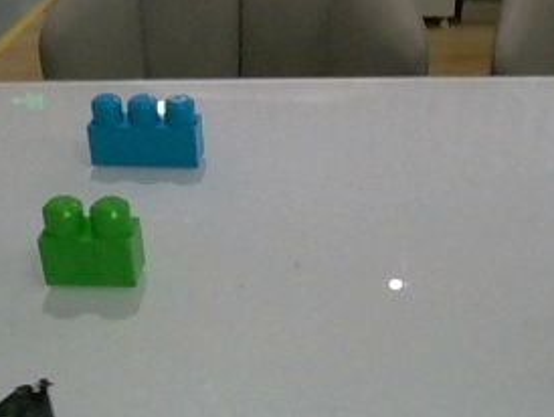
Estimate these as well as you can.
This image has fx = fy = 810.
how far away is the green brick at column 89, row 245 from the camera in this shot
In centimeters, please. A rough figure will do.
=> 53 centimeters.
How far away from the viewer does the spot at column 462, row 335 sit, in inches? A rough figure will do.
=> 20 inches.
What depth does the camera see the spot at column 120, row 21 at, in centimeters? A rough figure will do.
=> 102 centimeters.
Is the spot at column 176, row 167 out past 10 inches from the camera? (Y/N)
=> Y.
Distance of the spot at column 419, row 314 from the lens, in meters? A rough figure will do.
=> 0.52 meters.
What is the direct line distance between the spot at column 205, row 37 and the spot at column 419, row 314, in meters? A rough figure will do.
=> 0.63 meters.
